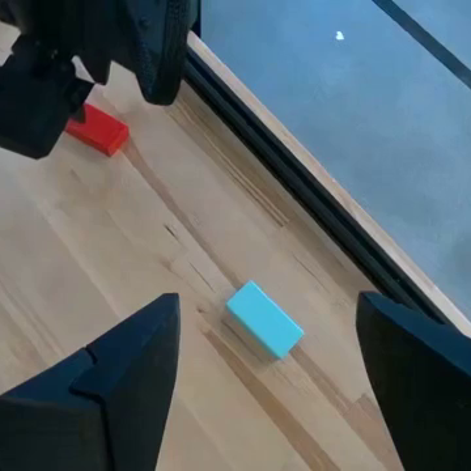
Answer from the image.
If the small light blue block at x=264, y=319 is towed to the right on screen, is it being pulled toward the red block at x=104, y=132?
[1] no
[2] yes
1
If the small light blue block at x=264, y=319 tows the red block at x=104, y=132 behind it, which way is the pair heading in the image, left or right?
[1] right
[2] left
1
